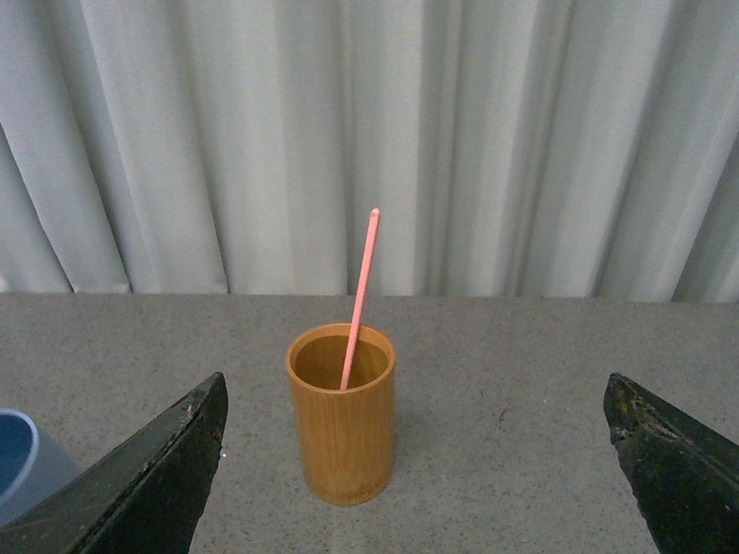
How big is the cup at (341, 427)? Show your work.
True size ≈ 14.7 cm
Endpoints: (341, 323), (341, 504)
Size in the image = 504 - 323 = 181 px
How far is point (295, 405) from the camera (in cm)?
33.8
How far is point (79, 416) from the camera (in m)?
0.46
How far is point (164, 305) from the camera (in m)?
0.63
